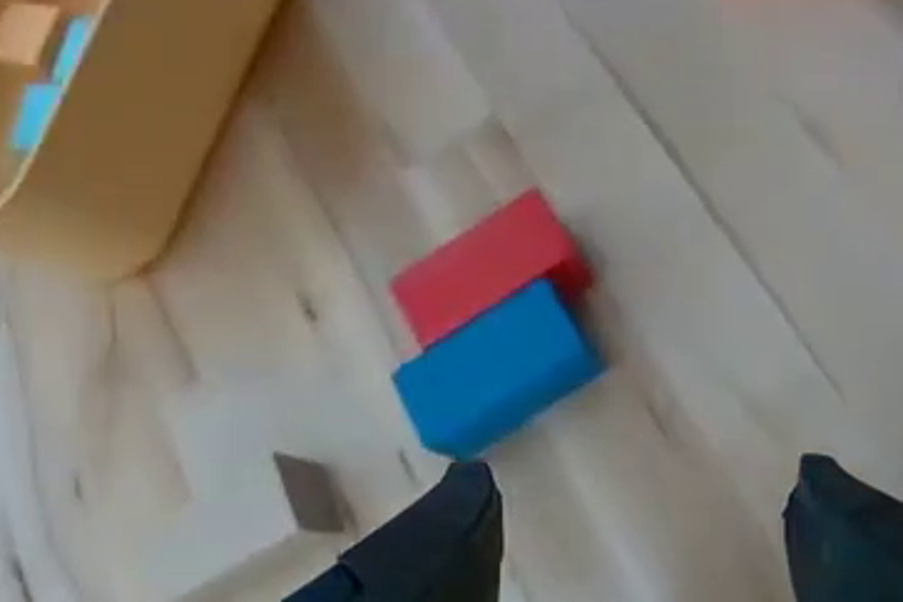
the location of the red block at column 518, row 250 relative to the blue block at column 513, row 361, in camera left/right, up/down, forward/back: 0.1 centimetres right, 3.6 centimetres up and 0.9 centimetres forward
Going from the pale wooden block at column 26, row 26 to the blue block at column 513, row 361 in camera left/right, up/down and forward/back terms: 21.8 centimetres right, 14.5 centimetres down and 9.2 centimetres back.
